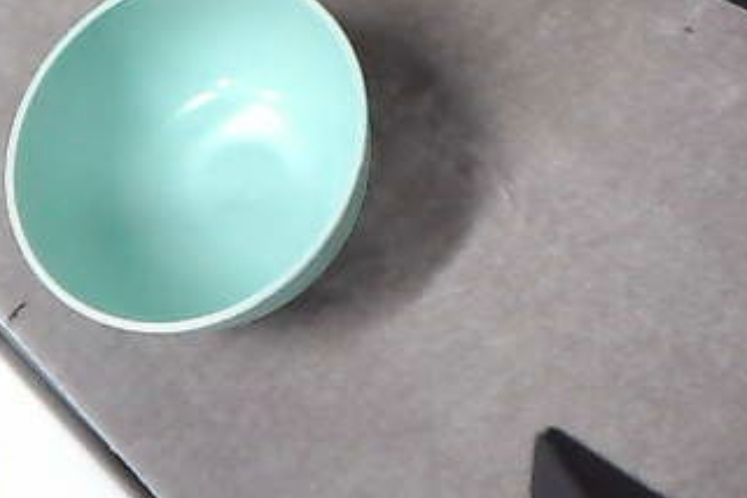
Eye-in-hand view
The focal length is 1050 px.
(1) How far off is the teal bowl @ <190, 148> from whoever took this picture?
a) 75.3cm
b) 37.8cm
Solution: b
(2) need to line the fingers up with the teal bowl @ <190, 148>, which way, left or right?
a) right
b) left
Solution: b
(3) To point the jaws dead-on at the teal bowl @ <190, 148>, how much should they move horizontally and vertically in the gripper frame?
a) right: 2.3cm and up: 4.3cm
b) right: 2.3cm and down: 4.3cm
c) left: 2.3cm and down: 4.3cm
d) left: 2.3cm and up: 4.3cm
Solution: c
